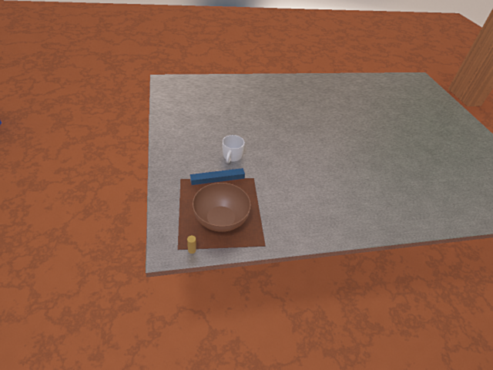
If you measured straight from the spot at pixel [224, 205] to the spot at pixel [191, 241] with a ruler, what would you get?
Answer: 20.1 cm
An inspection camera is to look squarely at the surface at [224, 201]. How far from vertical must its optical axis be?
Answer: 36°
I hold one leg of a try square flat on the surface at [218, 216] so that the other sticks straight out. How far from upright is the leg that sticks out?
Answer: 0°
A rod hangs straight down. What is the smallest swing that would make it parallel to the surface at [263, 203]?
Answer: 90°
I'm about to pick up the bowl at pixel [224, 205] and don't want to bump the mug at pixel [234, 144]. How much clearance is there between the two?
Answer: 14.8 cm
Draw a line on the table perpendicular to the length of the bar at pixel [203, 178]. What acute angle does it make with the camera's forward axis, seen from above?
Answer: 15°
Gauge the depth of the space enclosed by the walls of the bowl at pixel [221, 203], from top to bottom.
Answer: 6.3 cm
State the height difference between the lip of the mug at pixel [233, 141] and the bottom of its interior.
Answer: 6.0 cm
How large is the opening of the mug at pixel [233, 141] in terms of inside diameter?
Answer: 7.6 cm
